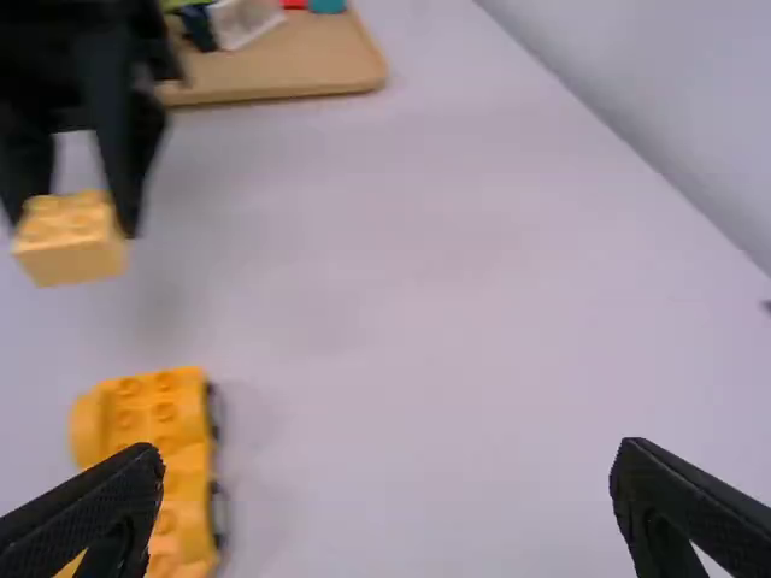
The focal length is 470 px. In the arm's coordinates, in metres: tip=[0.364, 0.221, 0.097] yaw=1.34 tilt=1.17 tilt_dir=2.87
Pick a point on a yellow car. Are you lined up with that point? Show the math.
Yellow car: at (170, 410)
Spot straight below the gripper: below the image
Offset right in the image ≈ -0.090 m
Offset up in the image ≈ 0.063 m
Image right, in the arm's axes = (cos(yaw), sin(yaw)) = (cos(1.34), sin(1.34)) = (0.229, 0.973)
Image up, in the arm's axes = (-sin(yaw), cos(yaw)) = (-0.973, 0.229)
Move = offset right · image right + offset up · image up = -0.090 · (0.229, 0.973) + 0.063 · (-0.973, 0.229) = (-0.082, -0.073) m
Target = tip + move = (0.364, 0.221) + (-0.082, -0.073) = (0.282, 0.148) m
Distance to move = √((-0.082)² + (-0.073)²) = 0.110 m
Lined up (within 0.02 m)? 0.110 ≥ 0.02, so no
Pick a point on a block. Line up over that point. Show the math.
Block: at (70, 241)
Spot straight below the gripper: below the image
Offset right in the image ≈ -0.115 m
Offset up in the image ≈ 0.090 m
Image right, in the arm's axes = (cos(yaw), sin(yaw)) = (cos(1.34), sin(1.34)) = (0.229, 0.973)
Image up, in the arm's axes = (-sin(yaw), cos(yaw)) = (-0.973, 0.229)
Move = offset right · image right + offset up · image up = -0.115 · (0.229, 0.973) + 0.090 · (-0.973, 0.229) = (-0.114, -0.091) m
Target = tip + move = (0.364, 0.221) + (-0.114, -0.091) = (0.250, 0.130) m
Distance to move = √((-0.114)² + (-0.091)²) = 0.146 m
Lined up before moving (within 0.02 m)? 0.146 ≥ 0.02, so no
